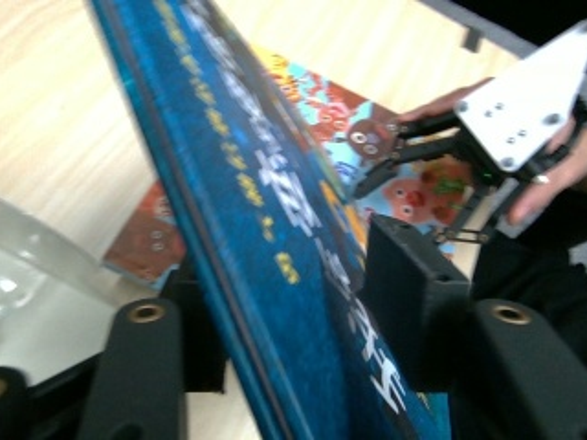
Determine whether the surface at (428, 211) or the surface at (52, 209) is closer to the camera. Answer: the surface at (52, 209)
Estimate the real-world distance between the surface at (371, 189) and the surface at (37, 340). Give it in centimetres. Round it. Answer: 28 centimeters
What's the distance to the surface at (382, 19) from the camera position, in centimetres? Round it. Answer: 52 centimeters
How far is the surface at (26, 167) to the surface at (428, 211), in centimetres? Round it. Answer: 36 centimeters
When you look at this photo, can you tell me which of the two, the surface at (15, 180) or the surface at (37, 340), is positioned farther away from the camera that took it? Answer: the surface at (15, 180)
